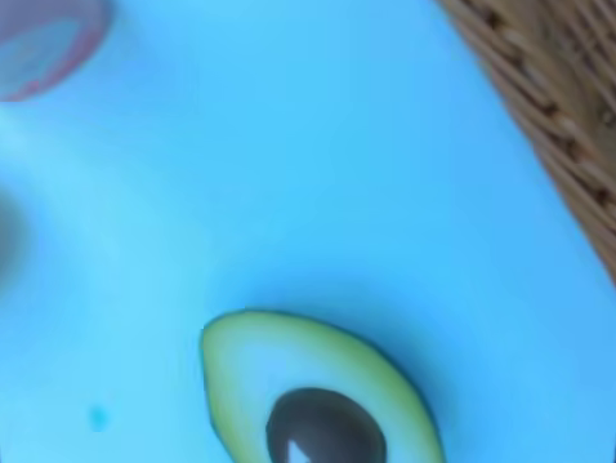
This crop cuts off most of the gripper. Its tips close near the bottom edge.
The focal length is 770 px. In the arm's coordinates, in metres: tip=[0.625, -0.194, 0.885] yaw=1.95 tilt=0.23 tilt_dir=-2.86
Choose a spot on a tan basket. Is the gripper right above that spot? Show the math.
Tan basket: at (579, 26)
Where the gripper would land: (288, 267)
Gap right in the picture ≈ 0.090 m
Gap up in the picture ≈ 0.078 m
Picture right, in the arm's axes = (cos(yaw), sin(yaw)) = (cos(1.95), sin(1.95)) = (-0.370, 0.929)
Picture up, in the arm's axes = (-sin(yaw), cos(yaw)) = (-0.929, -0.370)
Move = gap right * picture right + gap up * picture up = 0.090 * (-0.370, 0.929) + 0.078 * (-0.929, -0.370) = (-0.106, 0.055) m
Goal = tip + move = (0.625, -0.194) + (-0.106, 0.055) = (0.519, -0.139) m
Distance to move = sqrt((-0.106)^2 + 0.055^2) = 0.119 m
Lined up (within 0.02 m)? 0.119 >= 0.02, so no
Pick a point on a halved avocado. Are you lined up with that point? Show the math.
Halved avocado: at (327, 432)
Where the gripper would land: (288, 267)
Gap right in the picture ≈ 0.010 m
Gap up in the picture ≈ -0.042 m
Picture right, in the arm's axes = (cos(yaw), sin(yaw)) = (cos(1.95), sin(1.95)) = (-0.370, 0.929)
Picture up, in the arm's axes = (-sin(yaw), cos(yaw)) = (-0.929, -0.370)
Move = gap right * picture right + gap up * picture up = 0.010 * (-0.370, 0.929) + (-0.042) * (-0.929, -0.370) = (0.035, 0.025) m
Goal = tip + move = (0.625, -0.194) + (0.035, 0.025) = (0.660, -0.169) m
Distance to move = sqrt(0.035^2 + 0.025^2) = 0.043 m
Lined up (within 0.02 m)? 0.043 >= 0.02, so no
